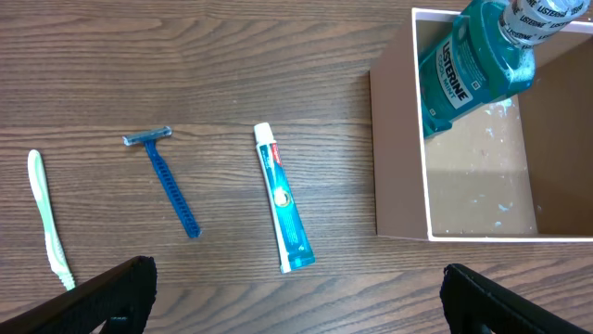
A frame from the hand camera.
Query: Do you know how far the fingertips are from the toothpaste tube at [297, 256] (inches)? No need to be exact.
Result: 8
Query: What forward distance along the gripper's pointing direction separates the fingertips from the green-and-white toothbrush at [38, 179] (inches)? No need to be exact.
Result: 7
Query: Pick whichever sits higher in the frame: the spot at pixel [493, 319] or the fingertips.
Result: the fingertips
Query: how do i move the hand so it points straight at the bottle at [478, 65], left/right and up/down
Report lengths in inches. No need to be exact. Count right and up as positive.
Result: [+5, +2]
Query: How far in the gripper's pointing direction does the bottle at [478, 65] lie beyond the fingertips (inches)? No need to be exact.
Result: 6
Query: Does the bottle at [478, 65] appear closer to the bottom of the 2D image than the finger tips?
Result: no
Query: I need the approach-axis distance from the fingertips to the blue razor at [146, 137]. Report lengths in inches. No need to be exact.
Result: 8
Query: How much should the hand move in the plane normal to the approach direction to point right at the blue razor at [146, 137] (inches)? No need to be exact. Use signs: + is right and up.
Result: [-6, -1]
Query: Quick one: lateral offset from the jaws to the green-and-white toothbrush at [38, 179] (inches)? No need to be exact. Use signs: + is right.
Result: -9
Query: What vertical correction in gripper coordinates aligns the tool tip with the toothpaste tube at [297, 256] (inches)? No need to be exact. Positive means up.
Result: -5
